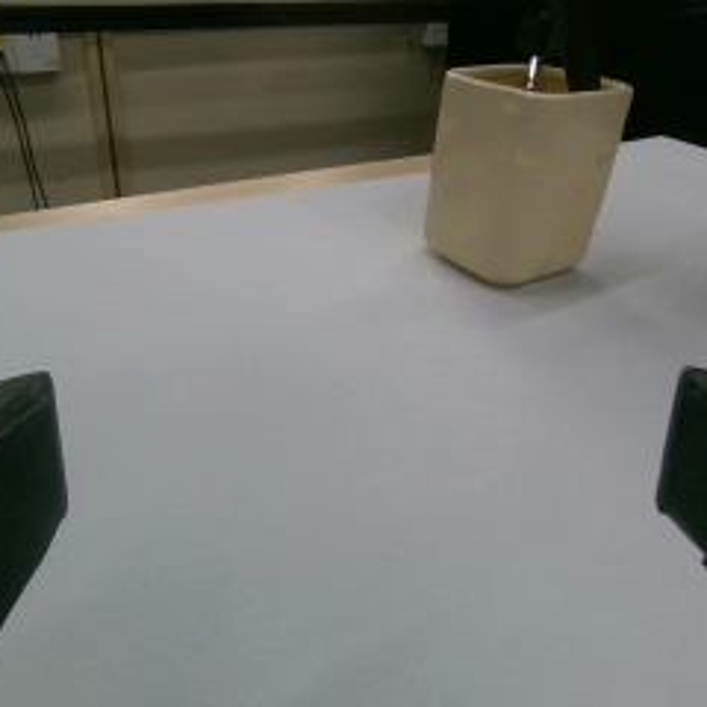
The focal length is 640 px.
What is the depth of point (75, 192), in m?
1.473
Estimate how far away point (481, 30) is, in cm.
128.5
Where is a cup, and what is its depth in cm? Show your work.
Location: (525, 151)
Opposite edges: (434, 157), (602, 192)
Size in pixels = √((602 − 434)² + (192 − 157)²) = 172 px
True size ≈ 9.4 cm
Depth = focal length × true size ÷ size in pixels = 640 × 9.4 ÷ 172 = 35.0 cm
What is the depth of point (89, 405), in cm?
26.6
